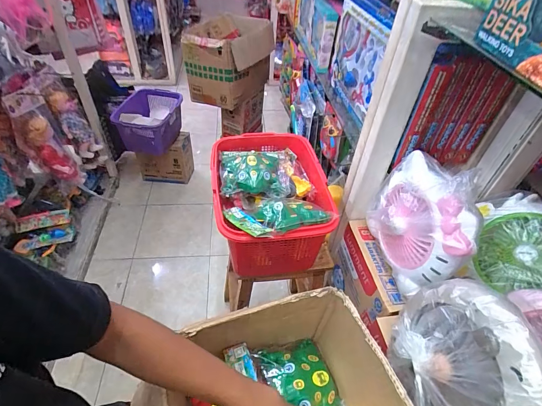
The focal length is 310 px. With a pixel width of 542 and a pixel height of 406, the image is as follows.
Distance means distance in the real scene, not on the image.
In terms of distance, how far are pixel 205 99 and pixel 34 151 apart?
80.3 cm

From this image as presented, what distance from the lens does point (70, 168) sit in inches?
56.88

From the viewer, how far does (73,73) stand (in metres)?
1.532

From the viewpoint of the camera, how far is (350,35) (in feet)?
2.997

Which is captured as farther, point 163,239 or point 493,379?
point 163,239

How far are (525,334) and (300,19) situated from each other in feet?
4.530

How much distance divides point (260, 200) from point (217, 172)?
14.8 cm

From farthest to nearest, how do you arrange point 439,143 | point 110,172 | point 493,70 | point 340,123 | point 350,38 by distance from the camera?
point 110,172, point 340,123, point 350,38, point 439,143, point 493,70

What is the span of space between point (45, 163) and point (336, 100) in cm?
125.9

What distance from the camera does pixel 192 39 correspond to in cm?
148.8

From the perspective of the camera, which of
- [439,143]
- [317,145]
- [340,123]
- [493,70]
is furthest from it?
[317,145]

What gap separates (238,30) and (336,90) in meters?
0.795

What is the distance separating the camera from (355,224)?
84.6cm

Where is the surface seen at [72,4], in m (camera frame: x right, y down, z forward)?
(-0.896, -0.898, 1.420)

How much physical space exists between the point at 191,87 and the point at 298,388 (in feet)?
5.011

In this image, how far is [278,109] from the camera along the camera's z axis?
100.37 inches

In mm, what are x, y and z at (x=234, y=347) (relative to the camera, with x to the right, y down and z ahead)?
(-67, 264, 571)

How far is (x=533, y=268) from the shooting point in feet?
2.015

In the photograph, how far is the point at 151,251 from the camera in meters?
1.652

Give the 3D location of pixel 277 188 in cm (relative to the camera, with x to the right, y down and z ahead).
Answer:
(1.7, -3.7, 81.4)

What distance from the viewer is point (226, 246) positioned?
1.623 metres

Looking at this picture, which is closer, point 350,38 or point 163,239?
point 350,38
